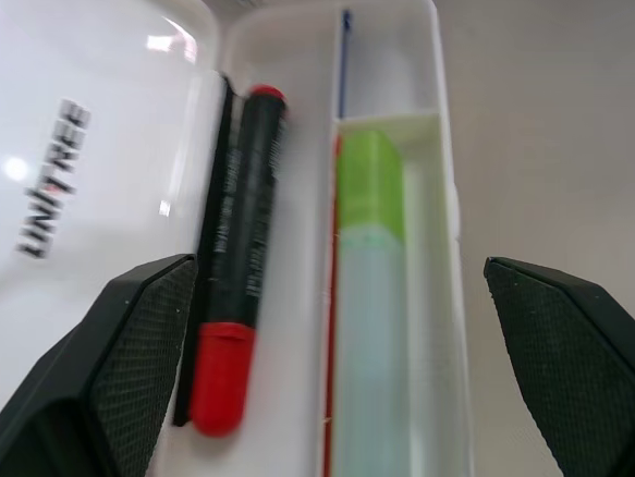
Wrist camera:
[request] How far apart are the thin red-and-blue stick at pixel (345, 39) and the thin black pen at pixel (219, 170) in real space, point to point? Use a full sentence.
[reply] The estimated distance from the thin black pen at pixel (219, 170) to the thin red-and-blue stick at pixel (345, 39) is 7.9 centimetres.
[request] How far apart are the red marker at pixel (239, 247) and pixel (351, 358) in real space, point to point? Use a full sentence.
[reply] The estimated distance from pixel (351, 358) to the red marker at pixel (239, 247) is 5.1 centimetres.
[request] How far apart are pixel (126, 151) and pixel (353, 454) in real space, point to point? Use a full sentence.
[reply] The estimated distance from pixel (353, 454) to pixel (126, 151) is 11.8 centimetres.
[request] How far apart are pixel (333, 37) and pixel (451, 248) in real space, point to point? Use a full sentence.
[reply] The estimated distance from pixel (451, 248) to pixel (333, 37) is 10.8 centimetres.
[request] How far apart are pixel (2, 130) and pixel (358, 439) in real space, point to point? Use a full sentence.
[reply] The estimated distance from pixel (358, 439) to pixel (2, 130) is 13.4 centimetres.
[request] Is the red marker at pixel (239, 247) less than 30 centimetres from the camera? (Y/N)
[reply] Y
